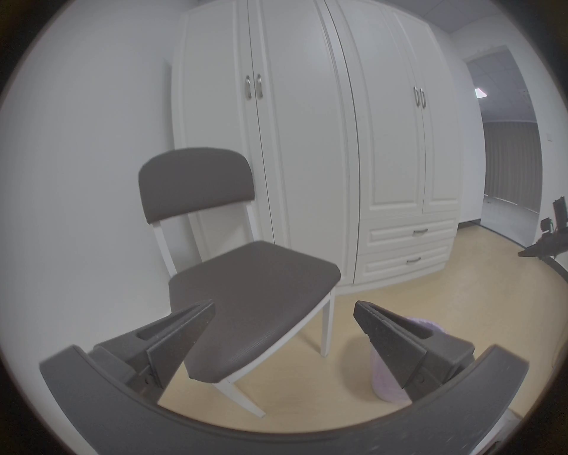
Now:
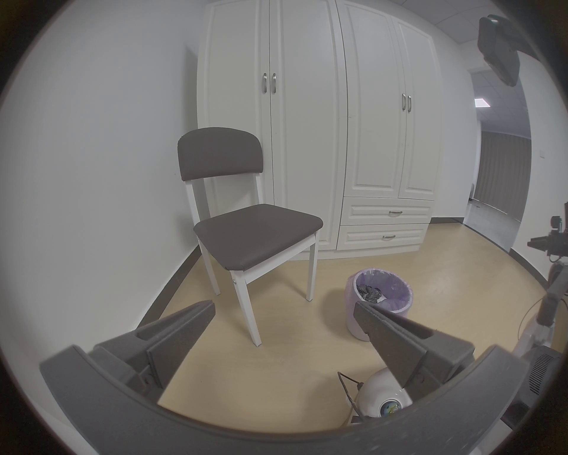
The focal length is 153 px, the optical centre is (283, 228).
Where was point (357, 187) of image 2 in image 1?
[375, 206]
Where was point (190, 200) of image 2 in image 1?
[161, 247]
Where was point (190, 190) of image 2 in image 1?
[160, 234]
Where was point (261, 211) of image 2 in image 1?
[256, 255]
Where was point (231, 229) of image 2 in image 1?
[207, 294]
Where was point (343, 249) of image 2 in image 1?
[362, 282]
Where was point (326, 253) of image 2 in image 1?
[342, 288]
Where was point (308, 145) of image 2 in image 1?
[310, 159]
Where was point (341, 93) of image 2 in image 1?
[344, 92]
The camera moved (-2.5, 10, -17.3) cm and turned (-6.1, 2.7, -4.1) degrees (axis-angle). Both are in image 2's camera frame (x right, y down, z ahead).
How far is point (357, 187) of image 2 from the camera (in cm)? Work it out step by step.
Match in image 1: (375, 206)
Lens distortion: too large to triangulate
Estimated depth ≈ 82.1 cm
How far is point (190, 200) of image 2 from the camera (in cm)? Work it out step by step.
Match in image 1: (161, 247)
Lens distortion: too large to triangulate
Estimated depth ≈ 54.8 cm
